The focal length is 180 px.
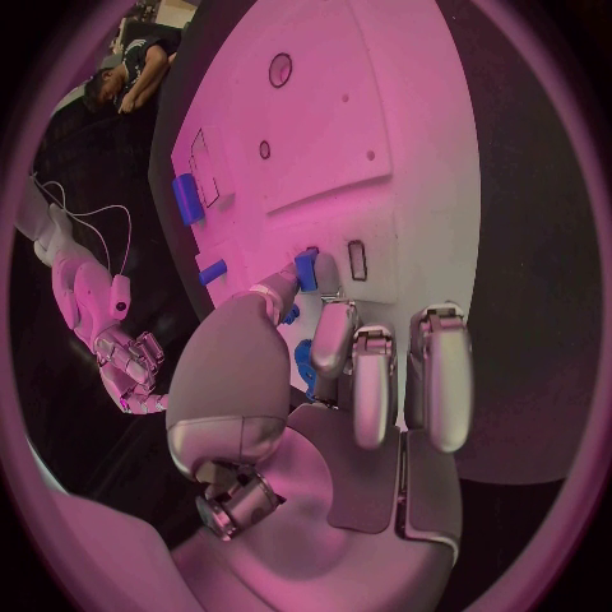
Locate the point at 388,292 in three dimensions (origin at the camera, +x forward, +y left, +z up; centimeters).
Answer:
(11.4, -5.5, 0.8)

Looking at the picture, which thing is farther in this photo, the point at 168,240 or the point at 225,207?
the point at 168,240

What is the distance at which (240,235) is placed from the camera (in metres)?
0.192

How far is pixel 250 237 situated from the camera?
0.602 ft

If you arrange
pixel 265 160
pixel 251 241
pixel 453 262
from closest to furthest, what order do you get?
pixel 453 262 → pixel 265 160 → pixel 251 241

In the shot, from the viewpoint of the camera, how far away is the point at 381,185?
0.090 metres

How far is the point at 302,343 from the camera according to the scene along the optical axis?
20.7 cm

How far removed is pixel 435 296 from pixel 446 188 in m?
0.056

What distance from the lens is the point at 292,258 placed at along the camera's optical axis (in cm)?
15.1

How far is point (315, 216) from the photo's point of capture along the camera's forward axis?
12.5 centimetres

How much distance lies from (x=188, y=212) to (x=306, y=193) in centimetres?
19.2

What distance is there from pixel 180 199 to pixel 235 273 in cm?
12.4

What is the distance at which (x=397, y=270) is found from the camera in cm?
10.8

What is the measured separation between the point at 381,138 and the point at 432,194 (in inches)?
1.49

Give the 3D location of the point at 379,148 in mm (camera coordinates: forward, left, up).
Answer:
(76, -39, 70)

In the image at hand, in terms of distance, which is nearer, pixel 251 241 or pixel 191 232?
pixel 251 241

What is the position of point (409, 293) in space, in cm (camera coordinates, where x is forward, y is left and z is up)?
(11.0, -7.1, 0.7)

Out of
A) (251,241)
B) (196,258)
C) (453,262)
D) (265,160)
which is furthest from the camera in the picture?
(196,258)

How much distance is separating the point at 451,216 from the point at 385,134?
0.171 ft

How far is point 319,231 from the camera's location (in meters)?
0.123

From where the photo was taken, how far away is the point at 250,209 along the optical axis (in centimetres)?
16.4

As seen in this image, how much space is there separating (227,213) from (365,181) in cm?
16.7

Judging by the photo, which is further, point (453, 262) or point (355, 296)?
point (355, 296)
